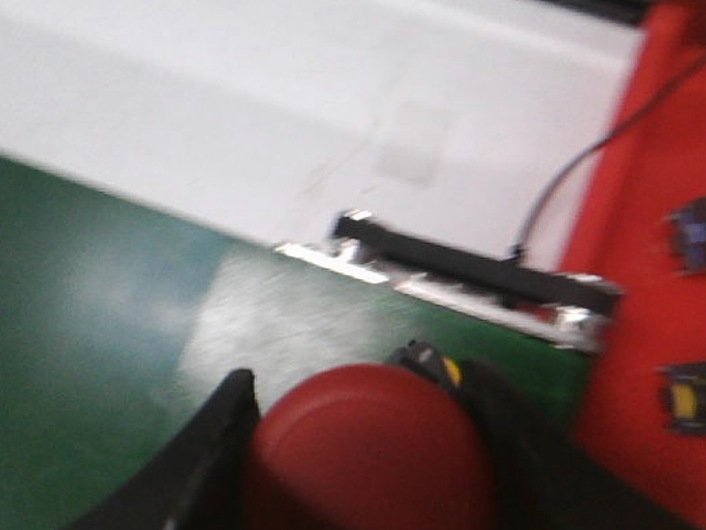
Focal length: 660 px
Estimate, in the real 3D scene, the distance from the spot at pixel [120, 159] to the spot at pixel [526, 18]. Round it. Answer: about 9in
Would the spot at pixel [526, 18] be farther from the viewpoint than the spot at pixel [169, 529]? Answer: yes
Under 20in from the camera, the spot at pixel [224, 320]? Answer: yes
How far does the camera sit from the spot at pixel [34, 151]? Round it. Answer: about 13in
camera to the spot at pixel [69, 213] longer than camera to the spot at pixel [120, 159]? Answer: no
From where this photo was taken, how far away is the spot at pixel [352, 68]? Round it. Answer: about 13in
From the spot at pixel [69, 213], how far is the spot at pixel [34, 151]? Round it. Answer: about 4in
